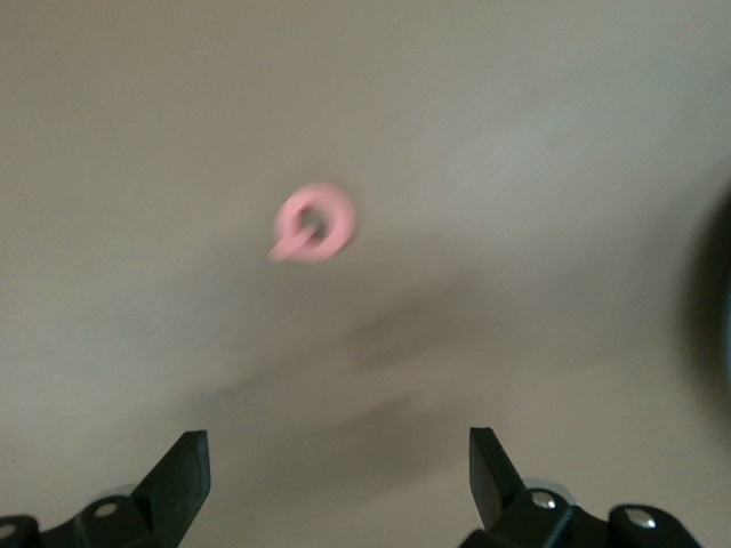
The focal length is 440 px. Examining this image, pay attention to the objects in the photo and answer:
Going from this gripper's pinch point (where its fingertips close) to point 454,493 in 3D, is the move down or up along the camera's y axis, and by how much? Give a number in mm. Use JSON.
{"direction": "down", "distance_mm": 48}

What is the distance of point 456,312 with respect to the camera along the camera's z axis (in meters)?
0.209

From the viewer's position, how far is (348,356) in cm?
21.5

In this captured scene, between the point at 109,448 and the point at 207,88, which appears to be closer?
the point at 207,88

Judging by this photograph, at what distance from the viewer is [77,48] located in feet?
0.694

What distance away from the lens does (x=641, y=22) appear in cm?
19.0

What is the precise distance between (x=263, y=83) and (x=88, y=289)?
0.136 meters

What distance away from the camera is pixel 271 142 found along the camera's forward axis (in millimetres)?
208

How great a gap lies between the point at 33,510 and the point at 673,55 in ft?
1.273

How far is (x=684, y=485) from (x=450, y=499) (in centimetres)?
11.0

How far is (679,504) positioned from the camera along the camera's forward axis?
8.20 inches

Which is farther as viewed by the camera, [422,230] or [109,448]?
[109,448]

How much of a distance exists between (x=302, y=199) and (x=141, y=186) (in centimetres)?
8.2

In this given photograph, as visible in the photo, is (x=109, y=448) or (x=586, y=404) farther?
(x=109, y=448)

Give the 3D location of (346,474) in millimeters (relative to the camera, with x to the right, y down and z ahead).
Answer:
(-11, 100, 221)

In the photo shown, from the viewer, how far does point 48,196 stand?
0.220m

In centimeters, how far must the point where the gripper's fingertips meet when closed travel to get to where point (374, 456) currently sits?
6.4

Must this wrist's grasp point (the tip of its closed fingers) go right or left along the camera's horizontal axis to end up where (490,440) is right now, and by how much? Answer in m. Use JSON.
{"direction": "right", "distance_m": 0.048}

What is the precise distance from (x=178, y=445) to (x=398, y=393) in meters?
0.109

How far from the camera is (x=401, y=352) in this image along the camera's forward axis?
8.38 inches

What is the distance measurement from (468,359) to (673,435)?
0.102 meters

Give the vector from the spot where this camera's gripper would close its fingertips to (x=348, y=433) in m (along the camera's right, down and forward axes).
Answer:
(0.001, 0.018, 0.055)

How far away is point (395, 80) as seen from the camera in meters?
0.201

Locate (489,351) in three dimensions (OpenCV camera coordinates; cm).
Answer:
(5.7, 3.6, 20.9)

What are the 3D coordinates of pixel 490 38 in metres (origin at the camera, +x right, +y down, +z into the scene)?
(0.055, -0.106, 0.195)
